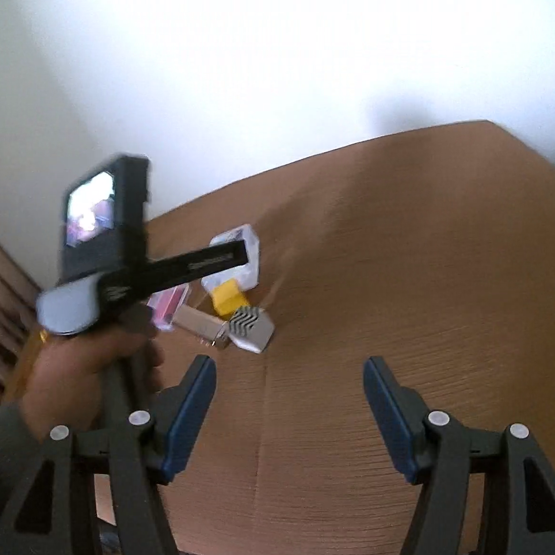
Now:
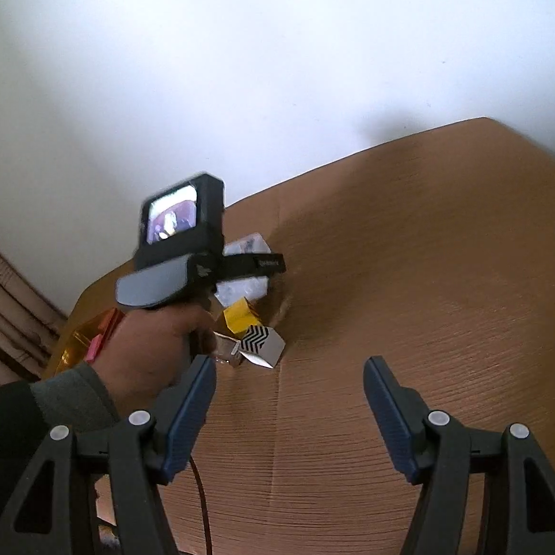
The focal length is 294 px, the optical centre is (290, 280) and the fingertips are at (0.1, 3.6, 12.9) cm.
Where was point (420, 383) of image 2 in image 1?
[414, 375]
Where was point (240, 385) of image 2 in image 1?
[225, 370]
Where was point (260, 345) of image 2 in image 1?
[249, 327]
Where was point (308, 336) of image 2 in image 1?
[299, 321]
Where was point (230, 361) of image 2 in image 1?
[215, 343]
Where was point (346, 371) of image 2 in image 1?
[339, 359]
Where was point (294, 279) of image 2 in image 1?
[287, 262]
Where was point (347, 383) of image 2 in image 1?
[340, 372]
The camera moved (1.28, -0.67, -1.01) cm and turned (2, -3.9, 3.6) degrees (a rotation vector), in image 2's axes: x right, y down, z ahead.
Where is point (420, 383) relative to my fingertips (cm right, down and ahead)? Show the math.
Match in image 1: (414, 375)
Lens distortion: large, but it has little effect on this depth
With the camera's turn undone = (414, 375) rotated by (-2, 3.9, -3.6) degrees = (446, 381)
Shift in x = 446 − 420 = 26 px
Pixels from centre = 446 − 290 = 156 px
Depth = (focal length × move right − pixels from centre × move ahead) ÷ shift = (294 × 1.28 − 156 × (-1.01)) ÷ 26 = (376.32 − (-157.56)) ÷ 26 = 533.88 ÷ 26 = 20.5 cm
Right of the camera ≈ 10.2 cm
Down from the camera ≈ 8.1 cm
Offset = (right, down, depth) − fingertips = (10.2, 8.1, 20.5) − (0.1, 3.6, 12.9) = (10.1, 4.5, 7.6) cm
Would closing now pinch that exact spot? no
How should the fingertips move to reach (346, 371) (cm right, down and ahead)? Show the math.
Match in image 1: (339, 359)
Lens distortion: small
With the camera's turn undone = (339, 359) rotated by (-2, 3.9, -3.6) degrees = (366, 367)
Shift in x = 366 − 346 = 20 px
Pixels from centre = 366 − 290 = 76 px
Depth = (focal length × move right − pixels from centre × move ahead) ÷ shift = (294 × 1.28 − 76 × (-1.01)) ÷ 20 = (376.32 − (-76.76)) ÷ 20 = 453.08 ÷ 20 = 22.7 cm
Right of the camera ≈ 4.5 cm
Down from the camera ≈ 7.3 cm
Offset = (right, down, depth) − fingertips = (4.5, 7.3, 22.7) − (0.1, 3.6, 12.9) = (4.4, 3.7, 9.8) cm
Would closing now pinch that exact spot? no
